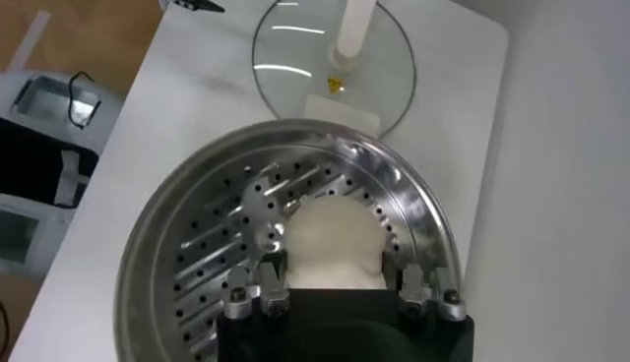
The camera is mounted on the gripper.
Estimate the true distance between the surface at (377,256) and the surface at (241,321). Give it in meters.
0.12 meters
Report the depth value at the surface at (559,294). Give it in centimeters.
39 centimeters
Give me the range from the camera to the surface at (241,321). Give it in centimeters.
14 centimeters
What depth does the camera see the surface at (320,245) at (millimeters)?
226 millimeters
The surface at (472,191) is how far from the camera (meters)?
0.58 meters
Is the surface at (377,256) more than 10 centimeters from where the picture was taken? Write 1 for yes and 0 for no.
1
